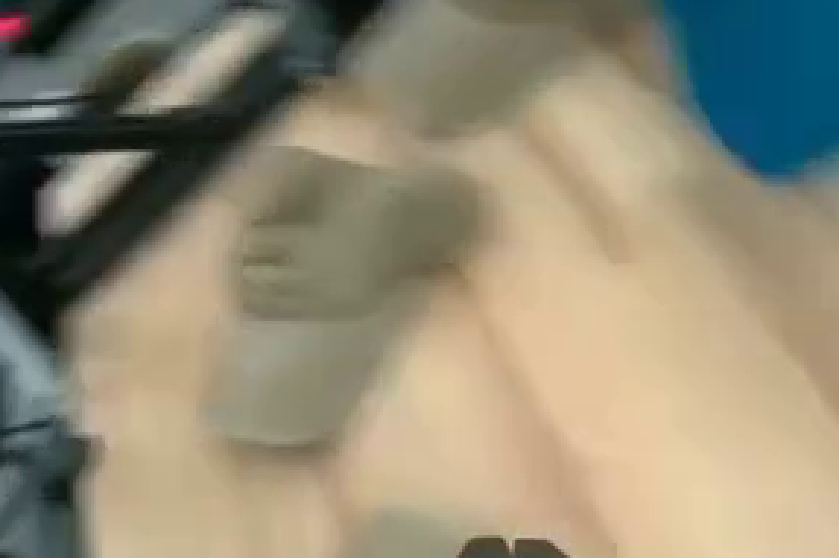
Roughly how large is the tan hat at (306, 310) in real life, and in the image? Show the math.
Actual size: about 18.4 cm
Opposite edges: (224, 433), (401, 171)
Apparent size = sqrt((401 - 224)^2 + (433 - 171)^2) = 316 px
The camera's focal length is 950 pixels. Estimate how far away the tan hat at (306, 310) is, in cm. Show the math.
Depth = focal length * actual size / apparent size = 950 * 18.4 / 316 = 55.3 cm
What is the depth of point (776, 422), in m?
0.411
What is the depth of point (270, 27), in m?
0.771
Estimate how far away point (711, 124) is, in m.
0.417
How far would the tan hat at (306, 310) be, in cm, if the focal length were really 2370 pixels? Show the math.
Depth = focal length * actual size / apparent size = 2370 * 18.4 / 316 = 138.0 cm
